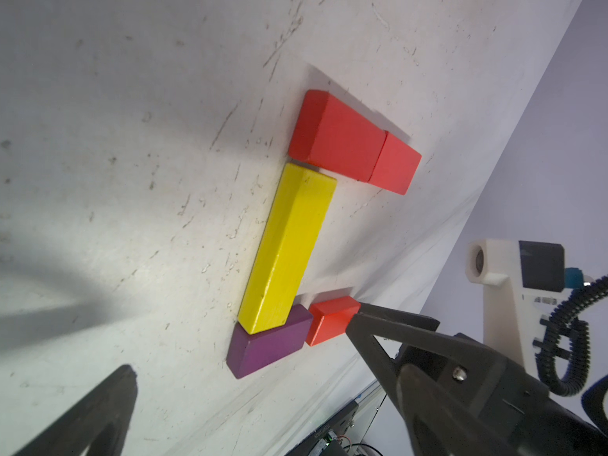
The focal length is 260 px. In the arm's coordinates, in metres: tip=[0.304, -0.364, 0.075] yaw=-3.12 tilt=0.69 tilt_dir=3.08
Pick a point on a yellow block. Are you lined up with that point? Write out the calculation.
Yellow block: pixel (306, 188)
Going straight down, the gripper lands at: (203, 297)
Error right in the picture ≈ 0.052 m
Error up in the picture ≈ 0.046 m
Picture right, in the arm's axes = (cos(yaw), sin(yaw)) = (cos(-3.12), sin(-3.12)) = (-1.000, -0.022)
Picture up, in the arm's axes = (-sin(yaw), cos(yaw)) = (0.022, -1.000)
Move = error right × picture right + error up × picture up = 0.052 × (-1.000, -0.022) + 0.046 × (0.022, -1.000) = (-0.051, -0.047) m
Goal = tip + move = (0.304, -0.364) + (-0.051, -0.047) = (0.253, -0.411) m
Distance to move = √((-0.051)² + (-0.047)²) = 0.069 m
Lined up (within 0.02 m)? 0.069 ≥ 0.02, so no
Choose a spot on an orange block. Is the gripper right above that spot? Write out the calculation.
Orange block: pixel (397, 163)
Going straight down, the gripper lands at: (203, 297)
Error right in the picture ≈ 0.134 m
Error up in the picture ≈ 0.042 m
Picture right, in the arm's axes = (cos(yaw), sin(yaw)) = (cos(-3.12), sin(-3.12)) = (-1.000, -0.022)
Picture up, in the arm's axes = (-sin(yaw), cos(yaw)) = (0.022, -1.000)
Move = error right × picture right + error up × picture up = 0.134 × (-1.000, -0.022) + 0.042 × (0.022, -1.000) = (-0.133, -0.045) m
Goal = tip + move = (0.304, -0.364) + (-0.133, -0.045) = (0.171, -0.409) m
Distance to move = √((-0.133)² + (-0.045)²) = 0.140 m
Lined up (within 0.02 m)? 0.140 ≥ 0.02, so no
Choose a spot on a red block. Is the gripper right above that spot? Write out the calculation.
Red block: pixel (332, 313)
Going straight down, the gripper lands at: (203, 297)
Error right in the picture ≈ 0.095 m
Error up in the picture ≈ -0.063 m
Picture right, in the arm's axes = (cos(yaw), sin(yaw)) = (cos(-3.12), sin(-3.12)) = (-1.000, -0.022)
Picture up, in the arm's axes = (-sin(yaw), cos(yaw)) = (0.022, -1.000)
Move = error right × picture right + error up × picture up = 0.095 × (-1.000, -0.022) + (-0.063) × (0.022, -1.000) = (-0.096, 0.061) m
Goal = tip + move = (0.304, -0.364) + (-0.096, 0.061) = (0.208, -0.303) m
Distance to move = √((-0.096)² + 0.061²) = 0.114 m
Lined up (within 0.02 m)? 0.114 ≥ 0.02, so no
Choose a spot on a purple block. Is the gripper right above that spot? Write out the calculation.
Purple block: pixel (264, 347)
Going straight down, the gripper lands at: (203, 297)
Error right in the picture ≈ 0.028 m
Error up in the picture ≈ -0.047 m
Picture right, in the arm's axes = (cos(yaw), sin(yaw)) = (cos(-3.12), sin(-3.12)) = (-1.000, -0.022)
Picture up, in the arm's axes = (-sin(yaw), cos(yaw)) = (0.022, -1.000)
Move = error right × picture right + error up × picture up = 0.028 × (-1.000, -0.022) + (-0.047) × (0.022, -1.000) = (-0.029, 0.046) m
Goal = tip + move = (0.304, -0.364) + (-0.029, 0.046) = (0.275, -0.318) m
Distance to move = √((-0.029)² + 0.046²) = 0.054 m
Lined up (within 0.02 m)? 0.054 ≥ 0.02, so no
